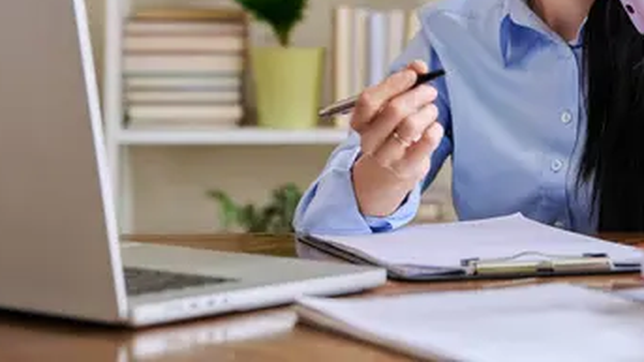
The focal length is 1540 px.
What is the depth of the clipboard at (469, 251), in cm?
126.3
